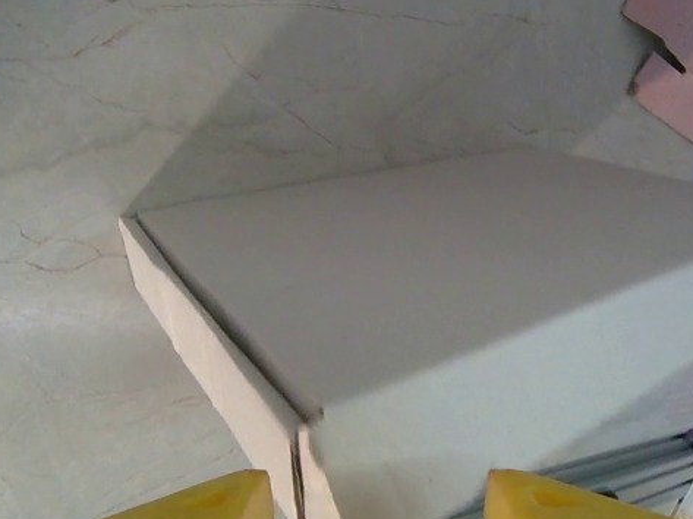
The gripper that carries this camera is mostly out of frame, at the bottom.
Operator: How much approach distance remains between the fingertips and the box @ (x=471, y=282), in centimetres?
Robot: Around 5 centimetres to go.
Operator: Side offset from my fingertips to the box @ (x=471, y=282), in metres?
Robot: 0.02 metres to the right, more or less.
